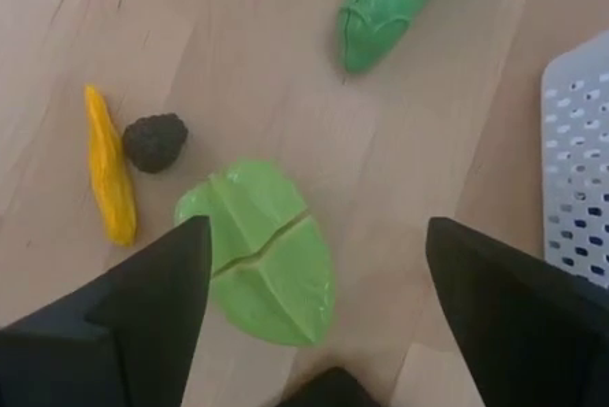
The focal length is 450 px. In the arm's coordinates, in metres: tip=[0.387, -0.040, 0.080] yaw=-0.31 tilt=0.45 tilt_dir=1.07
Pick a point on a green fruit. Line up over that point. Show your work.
Green fruit: pixel (271, 289)
Spot straight below the gripper: (283, 227)
Error right in the picture ≈ -0.004 m
Error up in the picture ≈ -0.022 m
Picture right, in the arm's axes = (cos(yaw), sin(yaw)) = (cos(-0.31), sin(-0.31)) = (0.952, -0.305)
Picture up, in the arm's axes = (-sin(yaw), cos(yaw)) = (0.305, 0.952)
Move = error right * picture right + error up * picture up = -0.004 * (0.952, -0.305) + (-0.022) * (0.305, 0.952) = (-0.011, -0.020) m
Goal = tip + move = (0.387, -0.040) + (-0.011, -0.020) = (0.376, -0.060) m
Length of the move = sqrt((-0.011)^2 + (-0.020)^2) = 0.023 m
Lined up already (within 0.02 m)? 0.023 >= 0.02, so no
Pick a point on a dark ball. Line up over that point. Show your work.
Dark ball: pixel (155, 134)
Spot straight below the gripper: (283, 227)
Error right in the picture ≈ -0.050 m
Error up in the picture ≈ 0.035 m
Picture right, in the arm's axes = (cos(yaw), sin(yaw)) = (cos(-0.31), sin(-0.31)) = (0.952, -0.305)
Picture up, in the arm's axes = (-sin(yaw), cos(yaw)) = (0.305, 0.952)
Move = error right * picture right + error up * picture up = -0.050 * (0.952, -0.305) + 0.035 * (0.305, 0.952) = (-0.037, 0.049) m
Goal = tip + move = (0.387, -0.040) + (-0.037, 0.049) = (0.350, 0.009) m
Length of the move = sqrt((-0.037)^2 + 0.049^2) = 0.061 m
Lined up already (within 0.02 m)? 0.061 >= 0.02, so no
